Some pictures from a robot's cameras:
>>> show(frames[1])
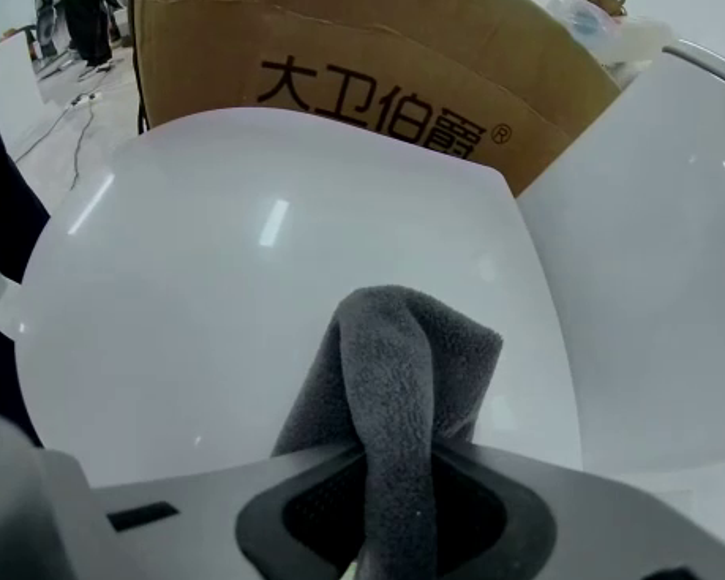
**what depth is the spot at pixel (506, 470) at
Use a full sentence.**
The distance from the camera to the spot at pixel (506, 470) is 2.2 inches.

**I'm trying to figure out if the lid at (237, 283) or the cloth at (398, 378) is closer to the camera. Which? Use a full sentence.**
Of the cloth at (398, 378) and the lid at (237, 283), the one nearer the lens is the cloth.

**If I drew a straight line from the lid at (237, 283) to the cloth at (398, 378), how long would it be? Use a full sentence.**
The lid at (237, 283) and the cloth at (398, 378) sit about 4.2 inches from each other.

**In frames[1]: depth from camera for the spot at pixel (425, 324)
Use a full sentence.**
The scene depth at the spot at pixel (425, 324) is 4.2 inches.

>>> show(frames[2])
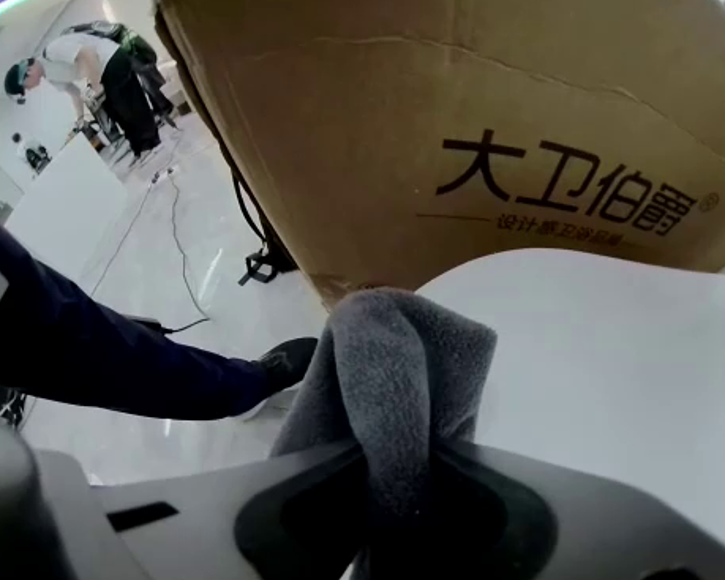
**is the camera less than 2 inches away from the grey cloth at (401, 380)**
No.

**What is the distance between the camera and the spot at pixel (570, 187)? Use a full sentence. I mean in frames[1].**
The estimated depth of the spot at pixel (570, 187) from the camera is 7.8 inches.

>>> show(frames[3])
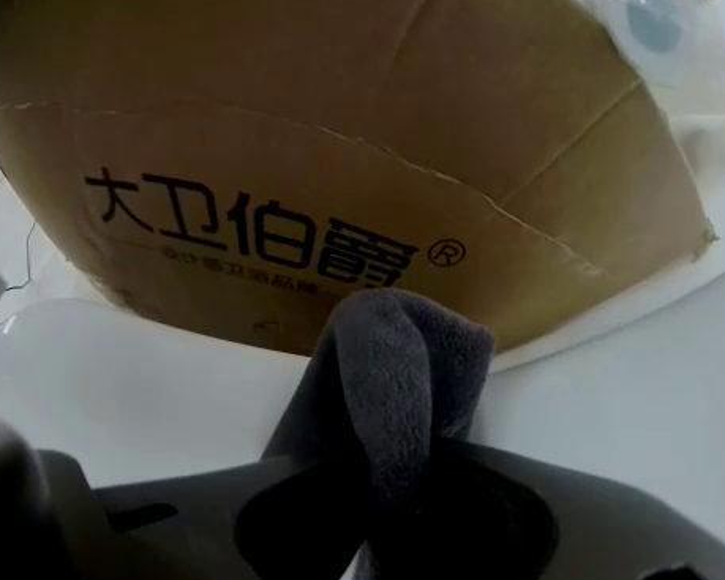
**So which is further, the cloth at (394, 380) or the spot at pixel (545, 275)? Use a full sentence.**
Of the pair the cloth at (394, 380) and the spot at pixel (545, 275), the one farther out is the spot at pixel (545, 275).

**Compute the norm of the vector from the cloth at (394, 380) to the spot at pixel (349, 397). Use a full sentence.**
Between the cloth at (394, 380) and the spot at pixel (349, 397), the distance is 0.8 inches.

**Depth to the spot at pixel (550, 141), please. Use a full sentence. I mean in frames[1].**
The distance between the lens and the spot at pixel (550, 141) is 11.5 inches.

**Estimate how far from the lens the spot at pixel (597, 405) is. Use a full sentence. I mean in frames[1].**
The camera is separated from the spot at pixel (597, 405) by 4.9 inches.

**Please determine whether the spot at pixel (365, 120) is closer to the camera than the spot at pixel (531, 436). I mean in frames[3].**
No.

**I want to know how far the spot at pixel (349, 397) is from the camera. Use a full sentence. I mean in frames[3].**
The distance between the lens and the spot at pixel (349, 397) is 3.5 inches.

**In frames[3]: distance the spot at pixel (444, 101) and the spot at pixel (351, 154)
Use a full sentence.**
The segment joining the spot at pixel (444, 101) and the spot at pixel (351, 154) has a length of 2.5 inches.

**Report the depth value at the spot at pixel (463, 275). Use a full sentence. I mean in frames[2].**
Seen from the camera, the spot at pixel (463, 275) lies at a depth of 5.8 inches.

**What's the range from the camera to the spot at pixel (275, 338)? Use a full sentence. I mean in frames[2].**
The camera is separated from the spot at pixel (275, 338) by 23.7 inches.

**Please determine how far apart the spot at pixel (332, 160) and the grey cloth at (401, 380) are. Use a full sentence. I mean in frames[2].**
A straight line from the spot at pixel (332, 160) to the grey cloth at (401, 380) would be 8.8 inches long.

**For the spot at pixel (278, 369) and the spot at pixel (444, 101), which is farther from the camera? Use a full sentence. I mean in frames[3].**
Of the spot at pixel (278, 369) and the spot at pixel (444, 101), the one with the larger depth is the spot at pixel (278, 369).

